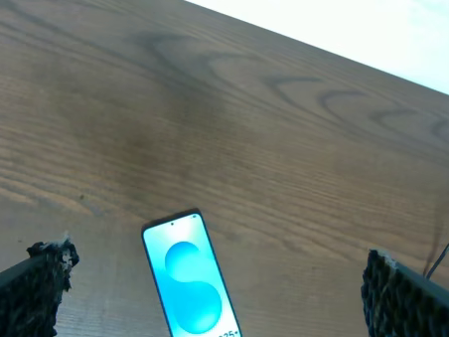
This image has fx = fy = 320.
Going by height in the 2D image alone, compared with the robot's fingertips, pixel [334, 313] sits lower.
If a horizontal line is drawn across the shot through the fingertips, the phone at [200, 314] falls below it.
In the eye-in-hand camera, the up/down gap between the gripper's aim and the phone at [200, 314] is 24.3 centimetres down.
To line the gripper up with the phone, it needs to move 2.1 centimetres left.
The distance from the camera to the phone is 36.0 centimetres.
